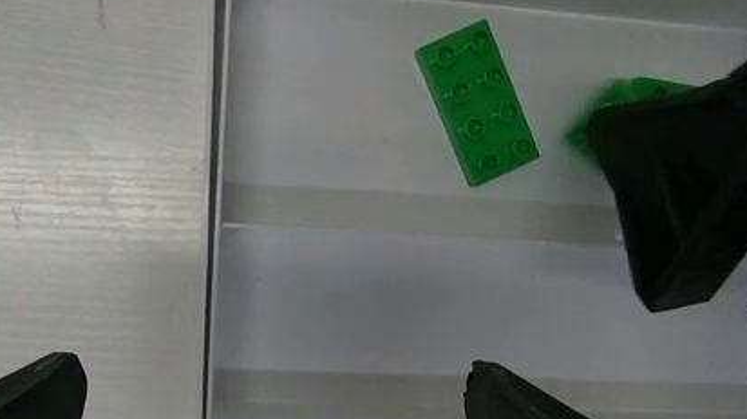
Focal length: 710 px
### Is the gripper opening of 2 centimetres wide enough to fit around the longer green lego @ (463, 67)? Return a boolean.
False

### To put the green brick @ (615, 89) where the longer green lego @ (463, 67) is, should it go right or left in the photo?
left

